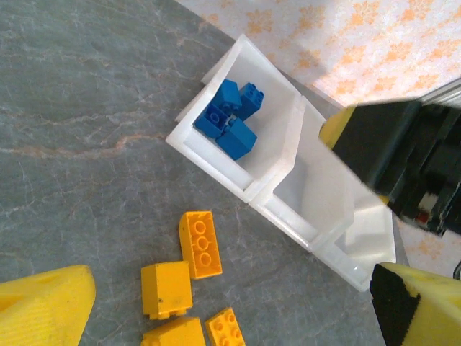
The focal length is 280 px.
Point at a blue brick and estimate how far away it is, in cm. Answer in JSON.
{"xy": [226, 99], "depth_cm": 37.0}
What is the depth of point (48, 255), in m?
0.217
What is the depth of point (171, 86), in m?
0.365
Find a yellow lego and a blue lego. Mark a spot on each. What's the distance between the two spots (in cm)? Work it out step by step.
Yellow lego: at (197, 236), depth ≈ 28.6 cm
Blue lego: at (238, 140), depth ≈ 36.0 cm
Offset in the image plane ≈ 11.4 cm
Depth offset = 36.0 - 28.6 = 7.4 cm
Total distance = √(offset in the image plane² + depth offset²) = √(11.4² + 7.4²) = 13.6 cm
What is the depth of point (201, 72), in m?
0.413
